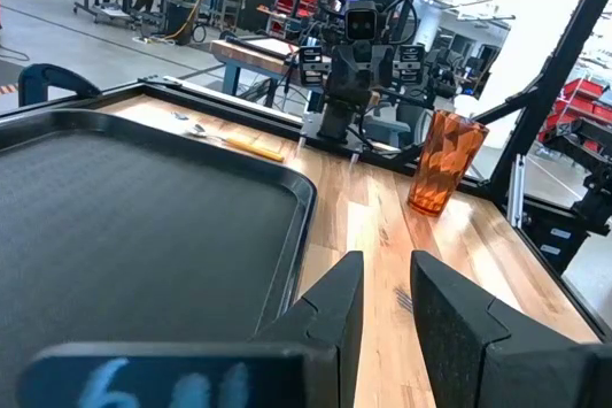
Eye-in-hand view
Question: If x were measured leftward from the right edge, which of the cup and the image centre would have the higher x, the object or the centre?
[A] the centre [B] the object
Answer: [A]

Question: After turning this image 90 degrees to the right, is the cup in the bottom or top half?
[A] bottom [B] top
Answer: [A]

